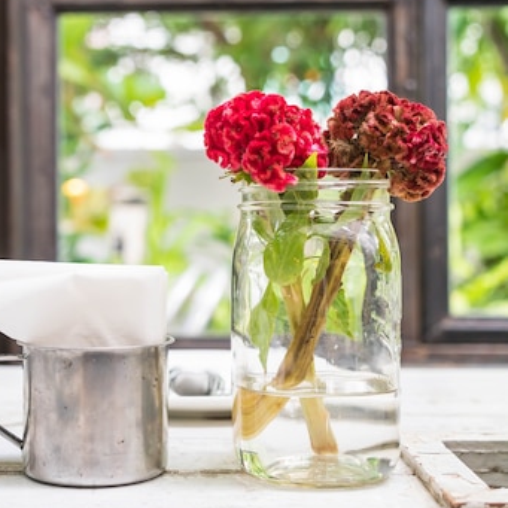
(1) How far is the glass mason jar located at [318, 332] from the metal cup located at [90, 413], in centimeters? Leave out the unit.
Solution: 13.0
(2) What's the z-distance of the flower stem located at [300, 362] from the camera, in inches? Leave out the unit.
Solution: 30.9
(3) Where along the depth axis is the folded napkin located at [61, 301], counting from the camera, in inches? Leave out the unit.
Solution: 30.5
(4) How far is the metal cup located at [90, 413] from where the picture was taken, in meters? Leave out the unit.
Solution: 0.774
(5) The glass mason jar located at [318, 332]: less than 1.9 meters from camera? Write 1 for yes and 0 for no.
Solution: 1
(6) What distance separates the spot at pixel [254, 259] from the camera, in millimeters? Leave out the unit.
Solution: 798
